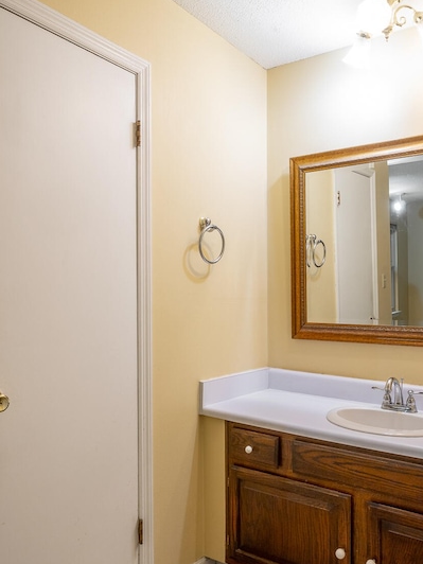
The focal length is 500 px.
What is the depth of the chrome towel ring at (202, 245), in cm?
225.0
